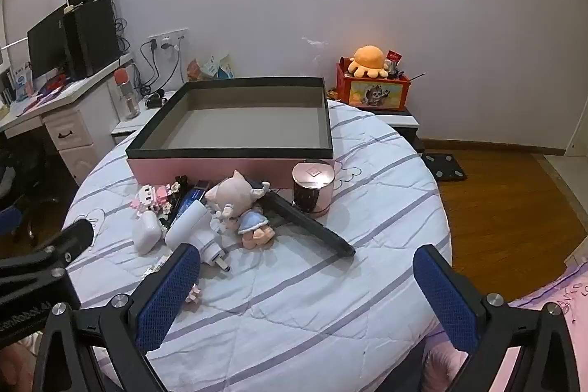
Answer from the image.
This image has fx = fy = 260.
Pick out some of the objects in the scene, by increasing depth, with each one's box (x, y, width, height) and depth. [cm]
- white handheld device: [165, 201, 65, 70], 22.2 cm
- pink plush doll: [205, 170, 70, 79], 24.6 cm
- rose gold cup: [292, 160, 43, 57], 26.0 cm
- black bar: [244, 176, 111, 81], 26.2 cm
- pink storage box: [126, 77, 207, 111], 42.2 cm
- orange octopus plush: [348, 45, 40, 34], 104.6 cm
- red toy box: [336, 58, 75, 53], 111.0 cm
- black bathroom scale: [421, 152, 46, 30], 145.5 cm

